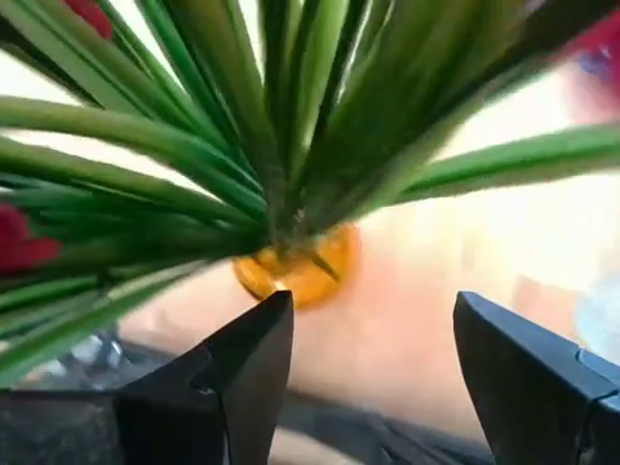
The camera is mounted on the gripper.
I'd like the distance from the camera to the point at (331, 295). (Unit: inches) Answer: Approximately 11.3 inches.
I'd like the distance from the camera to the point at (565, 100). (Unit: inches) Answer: Approximately 11.2 inches.
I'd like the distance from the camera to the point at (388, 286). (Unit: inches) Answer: Approximately 11.1 inches.
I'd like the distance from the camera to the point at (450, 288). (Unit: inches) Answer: Approximately 10.9 inches.
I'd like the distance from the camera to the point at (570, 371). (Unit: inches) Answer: Approximately 2.5 inches.
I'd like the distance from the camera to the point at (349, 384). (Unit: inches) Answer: Approximately 11.0 inches.
